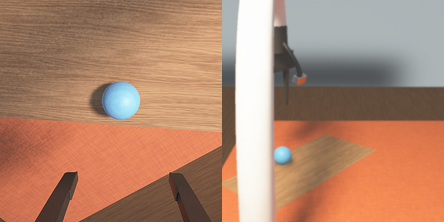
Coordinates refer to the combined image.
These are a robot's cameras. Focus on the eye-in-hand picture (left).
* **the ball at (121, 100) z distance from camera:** 227 millimetres
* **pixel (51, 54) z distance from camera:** 268 millimetres
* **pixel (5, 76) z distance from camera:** 287 millimetres
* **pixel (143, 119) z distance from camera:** 294 millimetres
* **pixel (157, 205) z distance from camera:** 1589 millimetres
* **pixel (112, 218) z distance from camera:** 1686 millimetres
